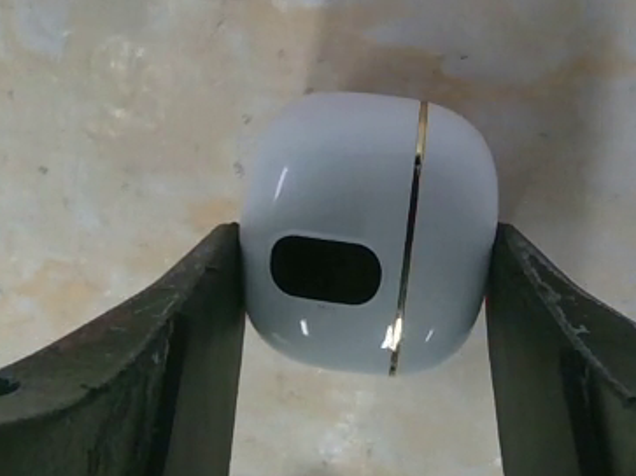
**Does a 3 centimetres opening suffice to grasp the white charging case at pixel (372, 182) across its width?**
no

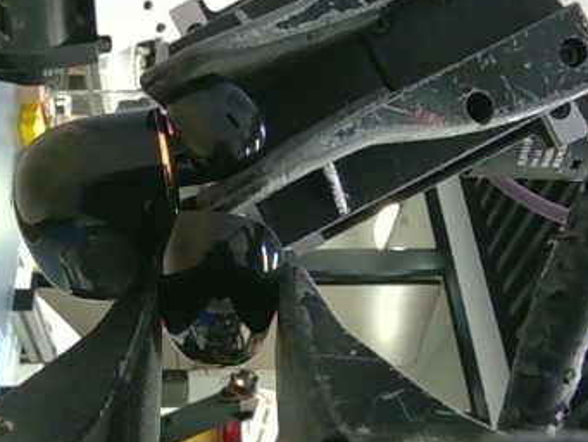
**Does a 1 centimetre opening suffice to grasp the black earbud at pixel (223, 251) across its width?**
no

